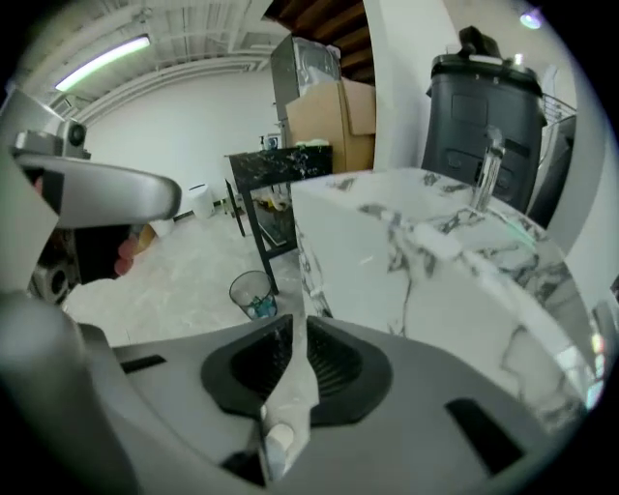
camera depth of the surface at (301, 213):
8.2 inches.
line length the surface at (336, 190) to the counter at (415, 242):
4.4 inches.
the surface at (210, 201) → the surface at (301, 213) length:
105.5 inches.
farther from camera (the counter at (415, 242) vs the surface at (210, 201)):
The surface at (210, 201).
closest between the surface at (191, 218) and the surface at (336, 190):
The surface at (336, 190).
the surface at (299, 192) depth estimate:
7.6 inches.
